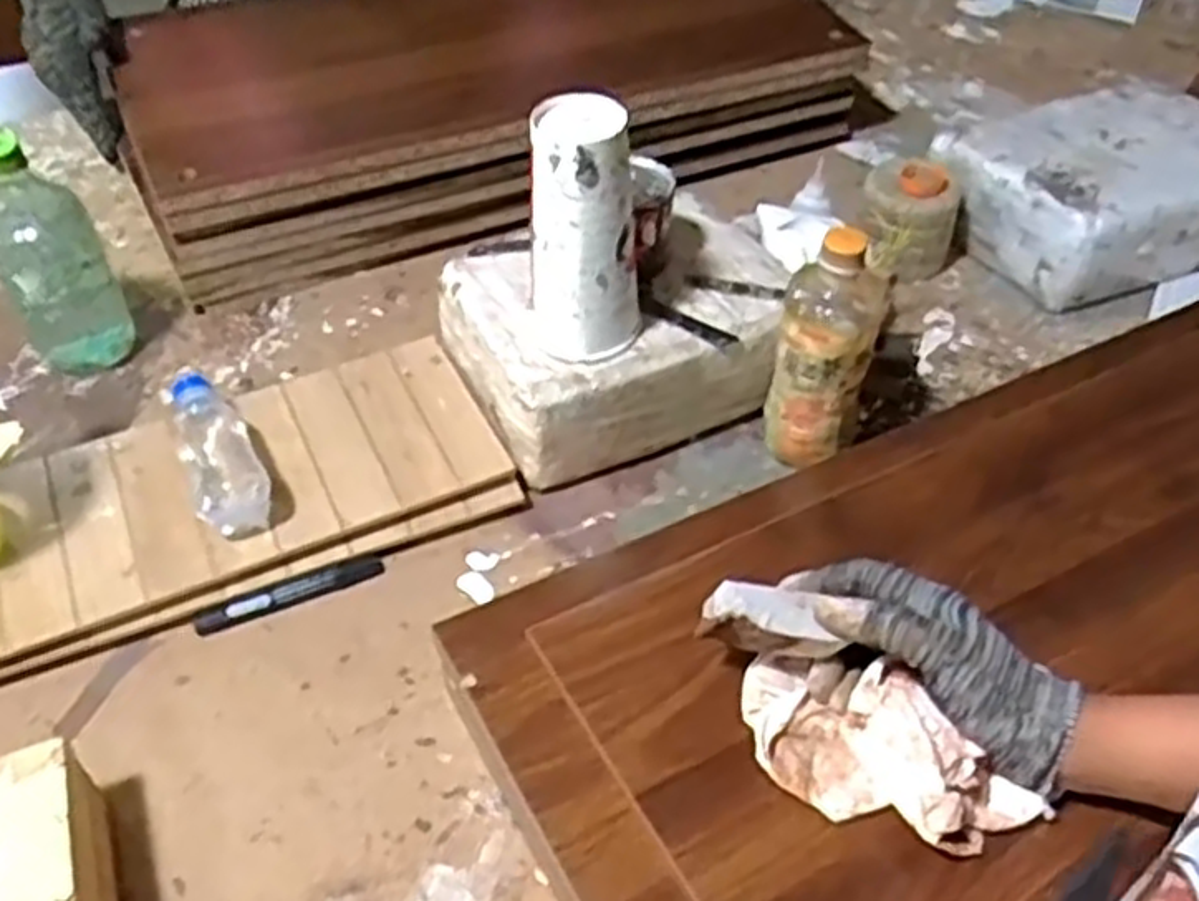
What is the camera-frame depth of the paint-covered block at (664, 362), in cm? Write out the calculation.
Opposite edges: (455, 364), (789, 275)
Physical span parallel to the image plane ≈ 28.2 cm
Apparent span = √((789 − 455)² + (364 − 275)²) = 346 px
Focal length ≈ 1040 px
Depth = focal length × physical span / apparent span = 1040 × 28.2 / 346 = 84.8 cm
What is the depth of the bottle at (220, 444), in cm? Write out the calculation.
Opposite edges: (192, 370), (244, 537)
Physical span parallel to the image plane ≈ 12.7 cm
Apparent span = √((244 − 192)² + (537 − 370)²) = 175 px
Depth = focal length × physical span / apparent span = 1040 × 12.7 / 175 = 75.5 cm
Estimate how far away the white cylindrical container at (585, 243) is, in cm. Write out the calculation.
Opposite edges: (573, 91), (589, 362)
Physical span parallel to the image plane ≈ 19.0 cm
Apparent span = √((589 − 573)² + (362 − 91)²) = 271 px
Depth = focal length × physical span / apparent span = 1040 × 19.0 / 271 = 72.9 cm
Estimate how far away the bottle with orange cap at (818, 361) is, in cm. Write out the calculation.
Opposite edges: (859, 230), (789, 466)
Physical span parallel to the image plane ≈ 18.1 cm
Apparent span = √((859 − 789)² + (466 − 230)²) = 246 px
Depth = focal length × physical span / apparent span = 1040 × 18.1 / 246 = 76.5 cm
